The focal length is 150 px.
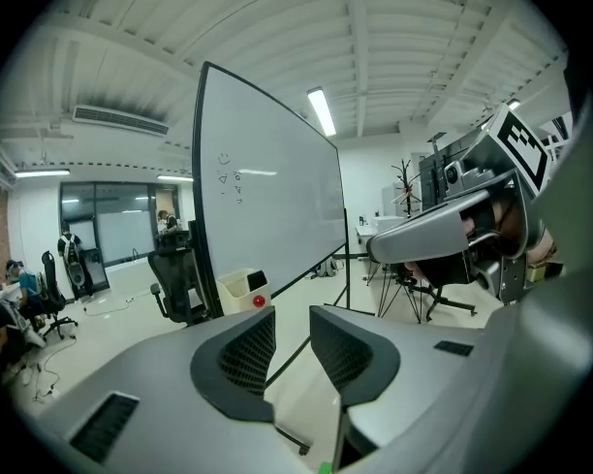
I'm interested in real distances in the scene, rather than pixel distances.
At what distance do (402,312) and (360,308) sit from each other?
1.541ft

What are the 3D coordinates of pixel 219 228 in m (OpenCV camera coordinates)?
(-0.215, -0.023, 0.380)

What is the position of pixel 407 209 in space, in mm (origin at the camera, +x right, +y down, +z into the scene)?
(1531, -365, 1714)

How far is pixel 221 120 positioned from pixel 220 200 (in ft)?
0.859

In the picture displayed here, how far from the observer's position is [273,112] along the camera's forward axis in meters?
0.538

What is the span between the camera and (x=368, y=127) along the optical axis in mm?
2646

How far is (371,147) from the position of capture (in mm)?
2734

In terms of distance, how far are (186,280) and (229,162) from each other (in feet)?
3.391

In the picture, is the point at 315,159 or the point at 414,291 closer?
the point at 315,159

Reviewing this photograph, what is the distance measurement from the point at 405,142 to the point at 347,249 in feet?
9.867

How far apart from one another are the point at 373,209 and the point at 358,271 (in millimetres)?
1406

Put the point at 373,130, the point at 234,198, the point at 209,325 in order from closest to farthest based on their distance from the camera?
the point at 209,325 < the point at 234,198 < the point at 373,130

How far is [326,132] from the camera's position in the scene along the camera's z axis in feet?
7.410

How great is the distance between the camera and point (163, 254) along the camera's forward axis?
0.816 meters

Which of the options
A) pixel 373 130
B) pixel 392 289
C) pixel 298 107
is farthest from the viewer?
pixel 373 130

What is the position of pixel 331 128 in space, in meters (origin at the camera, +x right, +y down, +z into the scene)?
(0.611, -1.868, 2.120)

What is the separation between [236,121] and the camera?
1.304 ft

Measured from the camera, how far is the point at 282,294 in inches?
81.03

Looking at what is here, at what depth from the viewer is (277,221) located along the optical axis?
1.887ft

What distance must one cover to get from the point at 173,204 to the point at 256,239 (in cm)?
435.8

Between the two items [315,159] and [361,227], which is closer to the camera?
[315,159]

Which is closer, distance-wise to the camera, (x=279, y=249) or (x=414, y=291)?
(x=279, y=249)

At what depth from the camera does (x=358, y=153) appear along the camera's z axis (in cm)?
286.6
